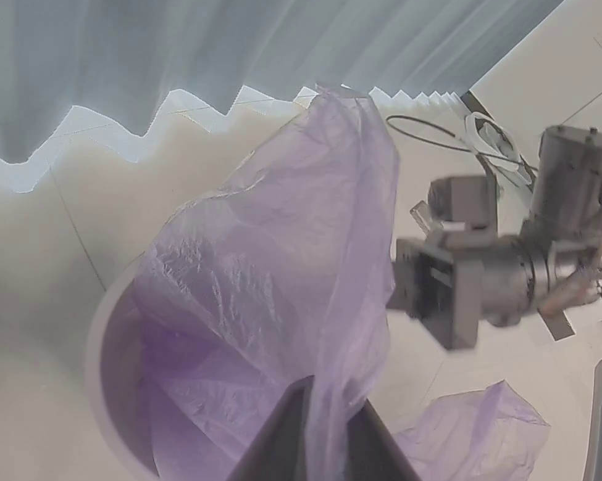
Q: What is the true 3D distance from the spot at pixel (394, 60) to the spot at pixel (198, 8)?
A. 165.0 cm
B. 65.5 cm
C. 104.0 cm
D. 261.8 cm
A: B. 65.5 cm
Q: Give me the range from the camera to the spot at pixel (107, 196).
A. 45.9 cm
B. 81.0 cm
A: A. 45.9 cm
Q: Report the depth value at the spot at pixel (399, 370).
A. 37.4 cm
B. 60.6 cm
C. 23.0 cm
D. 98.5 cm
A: B. 60.6 cm
